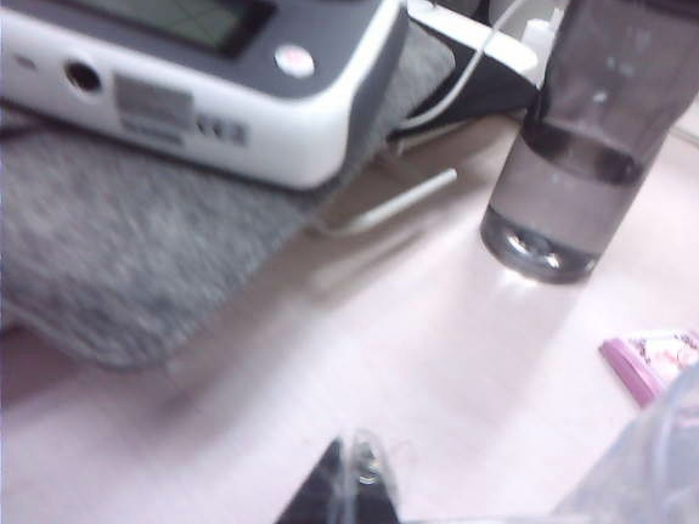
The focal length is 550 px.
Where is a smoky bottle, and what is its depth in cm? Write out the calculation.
Position in the image: (597, 123)
Endpoints: (552, 54), (672, 124)
Apparent span = √((672 - 552)² + (124 - 54)²) = 139 px
True span ≈ 6.5 cm
Depth = focal length · true span / apparent span = 550 · 6.5 / 139 = 25.7 cm
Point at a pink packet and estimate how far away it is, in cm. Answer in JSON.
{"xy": [657, 360], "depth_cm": 26.4}
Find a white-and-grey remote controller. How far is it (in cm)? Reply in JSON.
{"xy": [182, 39], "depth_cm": 18.7}
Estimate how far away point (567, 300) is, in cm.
29.9
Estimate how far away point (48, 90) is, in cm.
18.2
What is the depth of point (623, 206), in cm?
28.6
